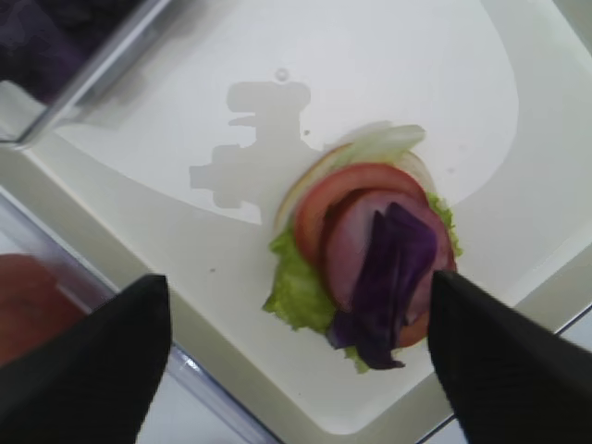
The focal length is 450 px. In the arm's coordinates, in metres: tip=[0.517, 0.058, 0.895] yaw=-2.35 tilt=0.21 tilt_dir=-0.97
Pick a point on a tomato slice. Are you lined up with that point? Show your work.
Tomato slice: at (319, 208)
Going straight down, the gripper lands at: (290, 233)
Error right in the picture ≈ 0.013 m
Error up in the picture ≈ 0.011 m
Picture right, in the arm's axes = (cos(yaw), sin(yaw)) = (cos(-2.35), sin(-2.35)) = (-0.703, -0.711)
Picture up, in the arm's axes = (-sin(yaw), cos(yaw)) = (0.711, -0.703)
Move = error right × picture right + error up × picture up = 0.013 × (-0.703, -0.711) + 0.011 × (0.711, -0.703) = (-0.001, -0.017) m
Goal = tip + move = (0.517, 0.058) + (-0.001, -0.017) = (0.516, 0.041) m
Distance to move = √((-0.001)² + (-0.017)²) = 0.017 m
Lined up (within 0.02 m)? 0.017 < 0.02, so yes
